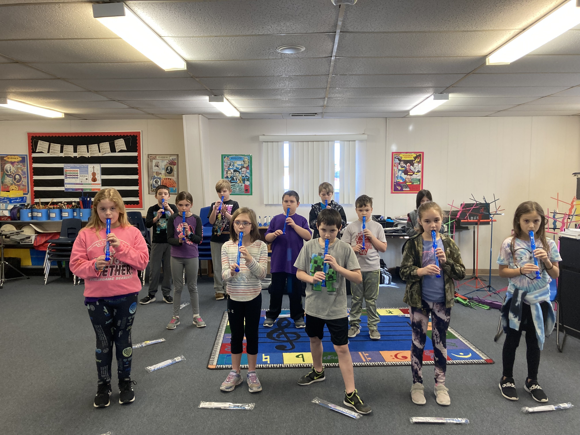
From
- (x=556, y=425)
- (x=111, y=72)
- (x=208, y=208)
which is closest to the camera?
(x=556, y=425)

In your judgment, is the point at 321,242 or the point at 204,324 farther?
the point at 204,324

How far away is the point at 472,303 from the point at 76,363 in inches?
165

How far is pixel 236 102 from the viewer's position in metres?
4.61

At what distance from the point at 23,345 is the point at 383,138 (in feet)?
17.6

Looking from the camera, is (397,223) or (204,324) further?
(397,223)

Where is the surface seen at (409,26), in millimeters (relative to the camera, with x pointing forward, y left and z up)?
(2357, -808, 1286)

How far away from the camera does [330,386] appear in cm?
246

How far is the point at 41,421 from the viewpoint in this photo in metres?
2.13

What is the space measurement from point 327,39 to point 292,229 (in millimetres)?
1637

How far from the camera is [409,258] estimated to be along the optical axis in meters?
2.29

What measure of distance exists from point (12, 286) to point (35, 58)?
3.79 m

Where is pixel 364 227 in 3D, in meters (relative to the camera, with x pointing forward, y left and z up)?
(3.08, -0.66, -0.09)

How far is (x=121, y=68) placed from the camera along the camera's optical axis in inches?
125

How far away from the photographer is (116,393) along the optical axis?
7.89 ft

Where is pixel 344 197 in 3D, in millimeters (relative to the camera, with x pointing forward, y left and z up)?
(5836, -902, 335)

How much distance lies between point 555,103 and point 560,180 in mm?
1601

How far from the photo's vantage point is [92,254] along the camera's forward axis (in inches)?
85.4

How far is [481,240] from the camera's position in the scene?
5.78 m

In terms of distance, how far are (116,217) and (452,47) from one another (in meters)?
2.77

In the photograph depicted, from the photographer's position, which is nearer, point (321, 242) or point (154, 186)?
point (321, 242)

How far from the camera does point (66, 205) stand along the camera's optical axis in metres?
5.95

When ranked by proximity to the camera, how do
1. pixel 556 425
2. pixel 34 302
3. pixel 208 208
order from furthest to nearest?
pixel 208 208 → pixel 34 302 → pixel 556 425
